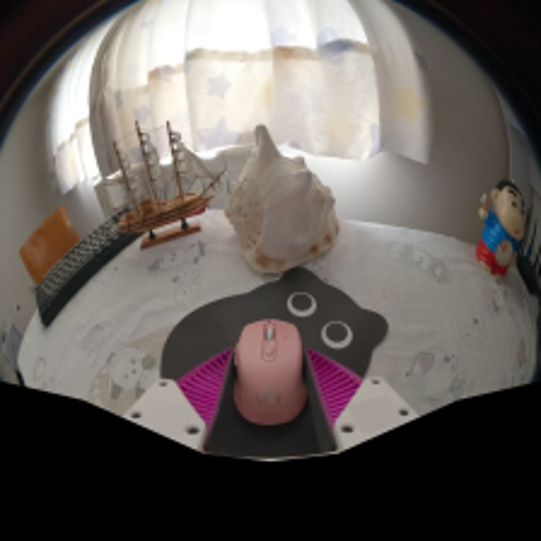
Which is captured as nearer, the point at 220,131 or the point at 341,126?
the point at 341,126

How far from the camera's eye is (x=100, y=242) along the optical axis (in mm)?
335

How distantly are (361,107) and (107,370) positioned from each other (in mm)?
638

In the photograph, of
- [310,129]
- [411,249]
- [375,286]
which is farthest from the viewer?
[310,129]

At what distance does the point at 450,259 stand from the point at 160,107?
0.867m

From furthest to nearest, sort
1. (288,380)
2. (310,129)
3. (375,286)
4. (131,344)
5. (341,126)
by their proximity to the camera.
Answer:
(310,129) > (341,126) > (375,286) > (131,344) > (288,380)

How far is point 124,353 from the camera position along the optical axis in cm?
20.0

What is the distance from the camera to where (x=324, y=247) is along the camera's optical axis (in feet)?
1.093

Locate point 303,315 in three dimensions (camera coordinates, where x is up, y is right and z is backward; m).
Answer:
(-0.053, 0.038, -0.243)

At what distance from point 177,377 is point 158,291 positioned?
14.4cm

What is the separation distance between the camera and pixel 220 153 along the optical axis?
1.716 feet

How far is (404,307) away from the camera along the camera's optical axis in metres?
0.241

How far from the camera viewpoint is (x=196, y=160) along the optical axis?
324 millimetres

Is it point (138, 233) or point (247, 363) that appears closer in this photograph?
point (247, 363)

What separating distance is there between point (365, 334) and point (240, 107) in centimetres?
62.8

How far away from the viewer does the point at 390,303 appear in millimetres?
249

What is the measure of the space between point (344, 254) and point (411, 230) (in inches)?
7.98

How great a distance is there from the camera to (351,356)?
201 mm

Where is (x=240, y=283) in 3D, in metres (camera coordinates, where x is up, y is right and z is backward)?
(-0.019, -0.042, -0.288)

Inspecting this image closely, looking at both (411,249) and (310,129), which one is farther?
(310,129)

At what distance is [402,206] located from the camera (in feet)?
1.894

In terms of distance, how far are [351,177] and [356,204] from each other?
92 millimetres

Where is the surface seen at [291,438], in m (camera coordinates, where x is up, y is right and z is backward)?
(-0.149, 0.018, -0.140)
